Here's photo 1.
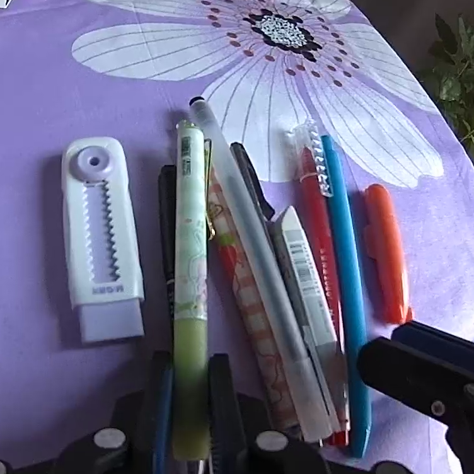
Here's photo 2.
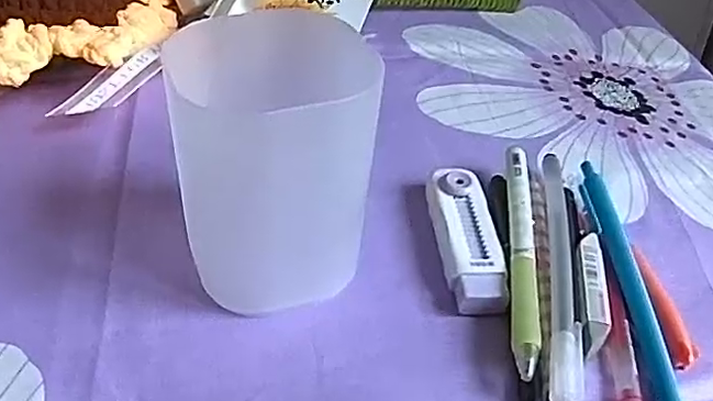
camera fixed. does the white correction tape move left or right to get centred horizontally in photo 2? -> left
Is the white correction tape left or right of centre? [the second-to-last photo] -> left
